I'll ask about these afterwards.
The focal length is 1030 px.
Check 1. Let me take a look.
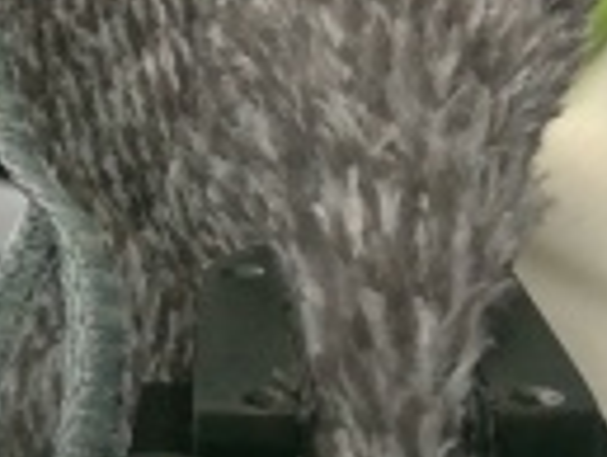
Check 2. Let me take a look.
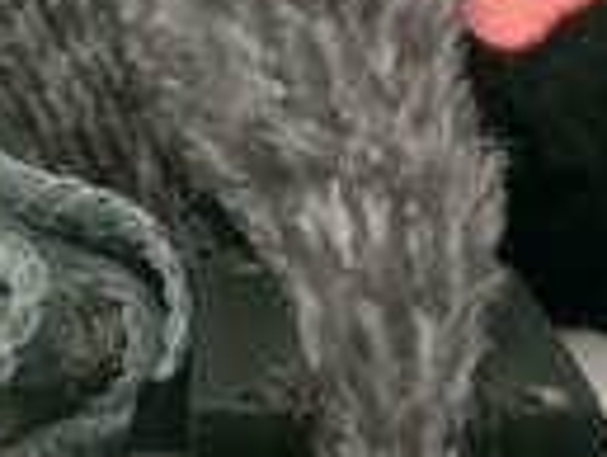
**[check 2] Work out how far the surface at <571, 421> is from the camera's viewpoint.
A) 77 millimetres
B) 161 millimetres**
A

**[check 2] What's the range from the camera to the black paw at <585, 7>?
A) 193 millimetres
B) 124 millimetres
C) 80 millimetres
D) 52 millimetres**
B

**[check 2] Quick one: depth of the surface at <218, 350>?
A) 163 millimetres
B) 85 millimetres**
B

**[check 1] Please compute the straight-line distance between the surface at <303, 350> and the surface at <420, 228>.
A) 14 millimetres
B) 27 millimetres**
A

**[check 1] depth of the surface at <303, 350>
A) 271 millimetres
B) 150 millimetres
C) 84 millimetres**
C

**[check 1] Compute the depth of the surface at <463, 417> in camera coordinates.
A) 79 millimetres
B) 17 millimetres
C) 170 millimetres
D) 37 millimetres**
A

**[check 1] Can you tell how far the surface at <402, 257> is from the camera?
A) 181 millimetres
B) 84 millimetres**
B

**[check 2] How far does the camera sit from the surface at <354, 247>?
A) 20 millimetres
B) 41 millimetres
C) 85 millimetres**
C

